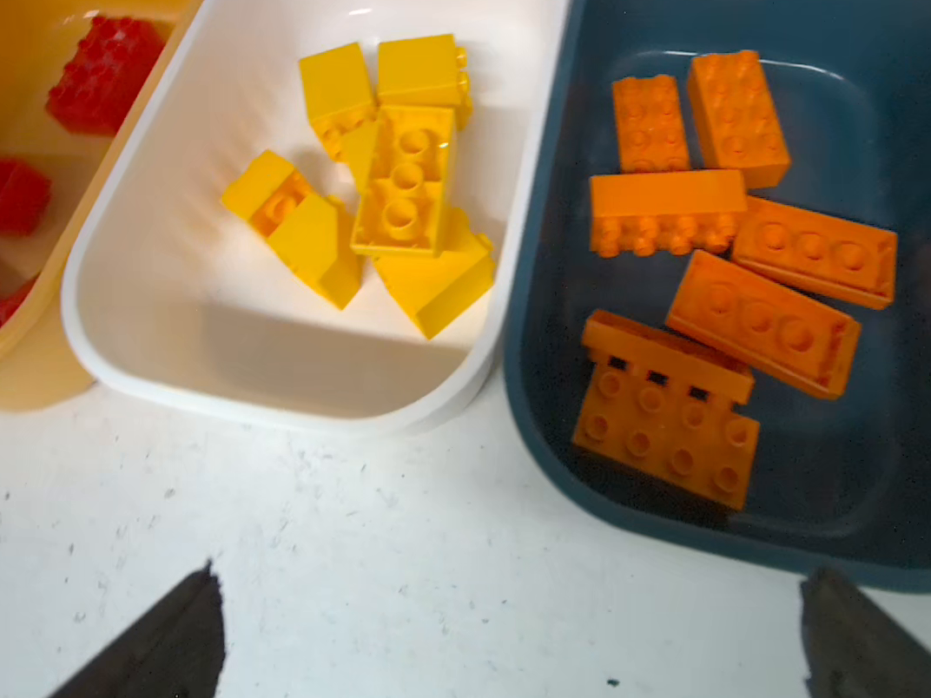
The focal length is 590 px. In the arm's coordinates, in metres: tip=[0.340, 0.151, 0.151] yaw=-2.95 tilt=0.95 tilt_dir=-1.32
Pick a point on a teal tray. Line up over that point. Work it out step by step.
Teal tray: at (927, 49)
Going straight down, the gripper lands at: (543, 599)
Error right in the image ≈ 0.170 m
Error up in the image ≈ 0.196 m
Image right, in the arm's axes = (cos(yaw), sin(yaw)) = (cos(-2.95), sin(-2.95)) = (-0.982, -0.190)
Image up, in the arm's axes = (-sin(yaw), cos(yaw)) = (0.190, -0.982)
Move = error right * image right + error up * image up = 0.170 * (-0.982, -0.190) + 0.196 * (0.190, -0.982) = (-0.130, -0.225) m
Goal = tip + move = (0.340, 0.151) + (-0.130, -0.225) = (0.210, -0.074) m
Distance to move = sqrt((-0.130)^2 + (-0.225)^2) = 0.260 m
Lined up before the move (within 0.02 m)? 0.260 >= 0.02, so no
